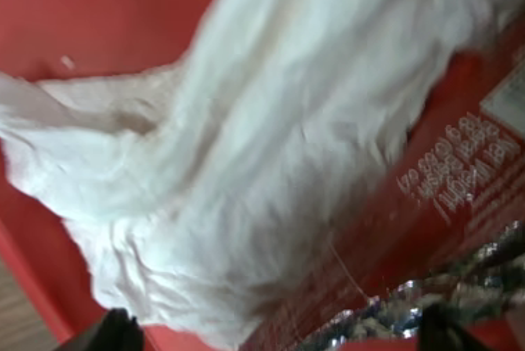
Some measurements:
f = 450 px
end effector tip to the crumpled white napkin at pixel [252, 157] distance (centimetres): 4.2
